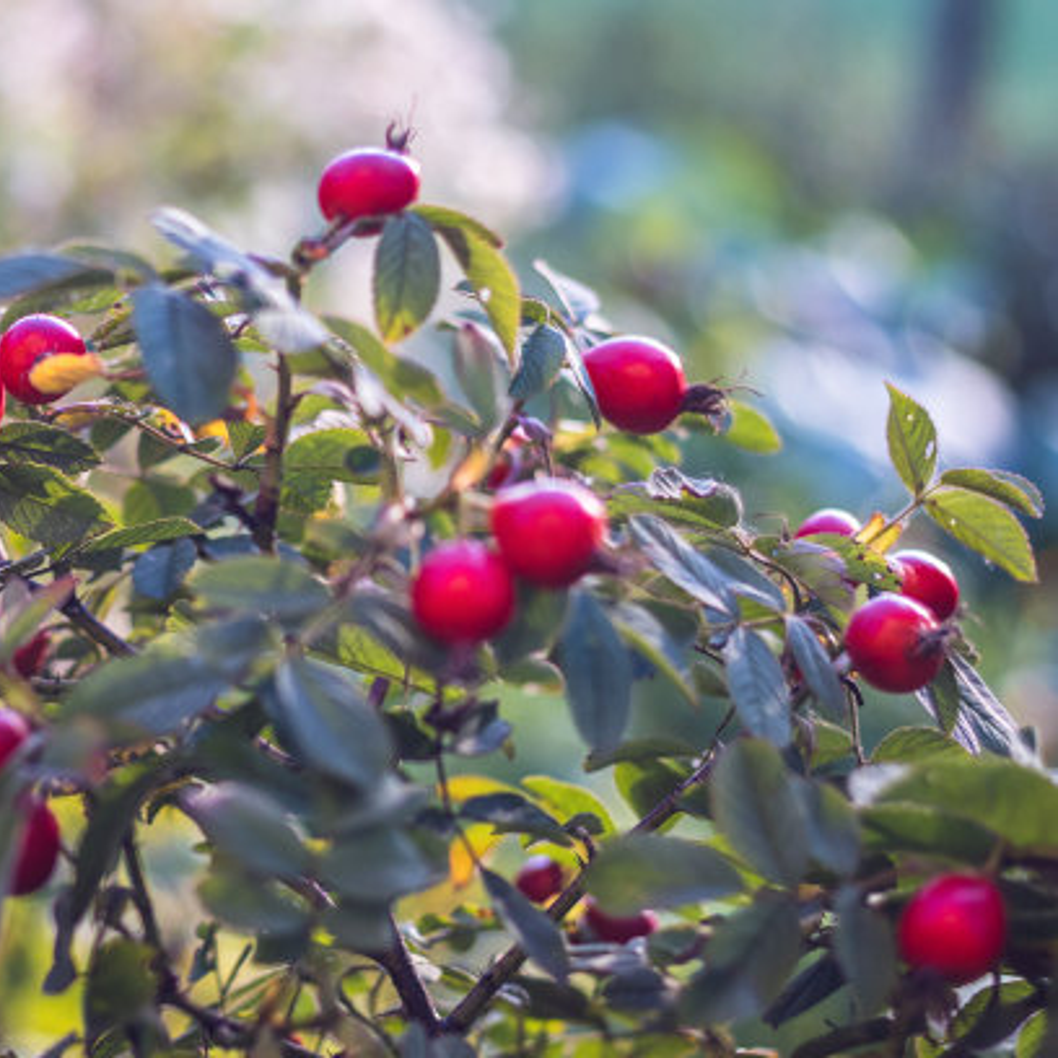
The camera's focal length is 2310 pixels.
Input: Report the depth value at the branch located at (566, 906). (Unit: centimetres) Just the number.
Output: 33.3
